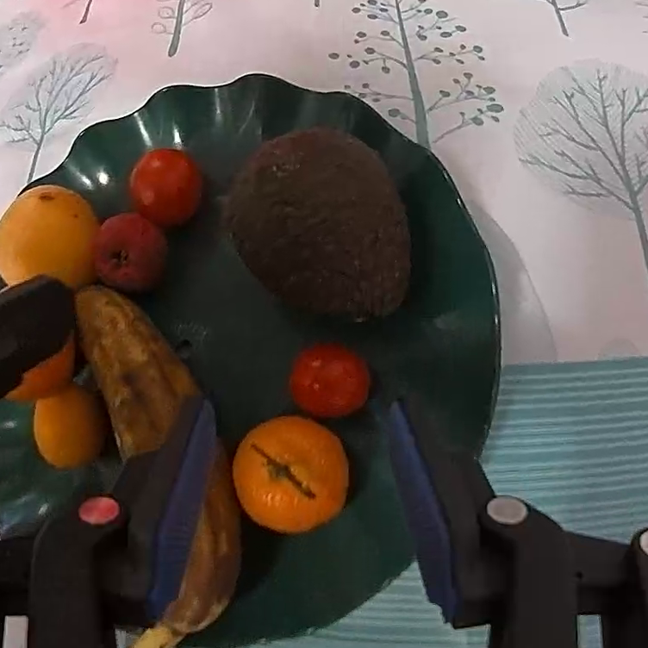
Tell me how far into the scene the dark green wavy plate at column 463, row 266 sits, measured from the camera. 18.0 centimeters
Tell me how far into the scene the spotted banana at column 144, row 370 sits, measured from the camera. 17.8 centimeters
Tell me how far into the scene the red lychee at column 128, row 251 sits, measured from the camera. 20.8 centimeters
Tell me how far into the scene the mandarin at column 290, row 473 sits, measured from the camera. 15.5 centimeters
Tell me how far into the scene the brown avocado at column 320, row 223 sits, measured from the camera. 16.6 centimeters
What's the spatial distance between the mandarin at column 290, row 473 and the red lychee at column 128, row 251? 11.1 centimeters
